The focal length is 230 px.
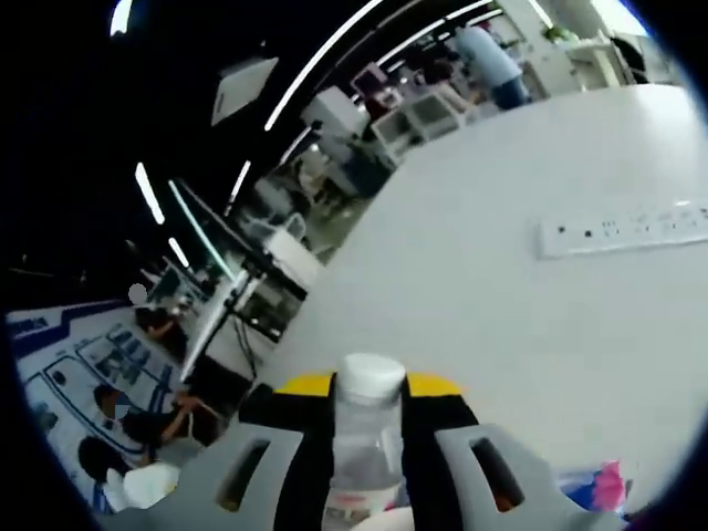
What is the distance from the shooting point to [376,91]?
242.3cm

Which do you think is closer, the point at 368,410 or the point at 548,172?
the point at 368,410

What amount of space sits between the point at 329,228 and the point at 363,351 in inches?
141.99

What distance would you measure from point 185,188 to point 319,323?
1.412 ft

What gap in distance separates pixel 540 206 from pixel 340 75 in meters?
5.67

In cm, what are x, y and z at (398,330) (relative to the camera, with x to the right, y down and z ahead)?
(4.0, 7.2, 26.9)

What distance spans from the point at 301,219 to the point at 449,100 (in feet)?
6.38

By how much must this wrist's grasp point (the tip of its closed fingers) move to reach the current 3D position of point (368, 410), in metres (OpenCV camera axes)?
(-0.010, 0.011, -0.032)

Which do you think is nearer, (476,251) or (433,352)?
(433,352)

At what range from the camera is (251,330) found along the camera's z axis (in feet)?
4.95

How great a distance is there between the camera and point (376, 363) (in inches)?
4.15

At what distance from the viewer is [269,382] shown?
37.4 centimetres

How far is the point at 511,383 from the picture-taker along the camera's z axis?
0.14m

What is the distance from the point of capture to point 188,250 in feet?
12.36

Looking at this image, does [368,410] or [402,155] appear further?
[402,155]

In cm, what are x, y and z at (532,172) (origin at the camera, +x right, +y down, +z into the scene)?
(26.2, -15.3, 27.3)

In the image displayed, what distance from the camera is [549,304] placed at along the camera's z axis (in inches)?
6.21

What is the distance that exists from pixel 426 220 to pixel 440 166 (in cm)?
22.9

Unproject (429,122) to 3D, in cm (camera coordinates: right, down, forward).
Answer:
(59.1, -135.7, 177.9)

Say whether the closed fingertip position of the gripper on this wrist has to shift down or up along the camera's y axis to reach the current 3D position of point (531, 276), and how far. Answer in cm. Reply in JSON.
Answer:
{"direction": "up", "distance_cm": 4.9}

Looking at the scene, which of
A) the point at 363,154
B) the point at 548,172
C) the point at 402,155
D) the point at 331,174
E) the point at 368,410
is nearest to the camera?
the point at 368,410

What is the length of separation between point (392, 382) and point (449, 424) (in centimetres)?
3.7

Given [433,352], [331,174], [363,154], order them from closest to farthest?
1. [433,352]
2. [363,154]
3. [331,174]

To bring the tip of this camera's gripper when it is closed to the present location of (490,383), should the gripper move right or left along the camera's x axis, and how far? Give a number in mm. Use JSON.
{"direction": "right", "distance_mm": 91}

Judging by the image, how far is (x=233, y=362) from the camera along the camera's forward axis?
1428mm

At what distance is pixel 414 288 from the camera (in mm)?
301

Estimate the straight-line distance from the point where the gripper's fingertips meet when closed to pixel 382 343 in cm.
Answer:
14.8
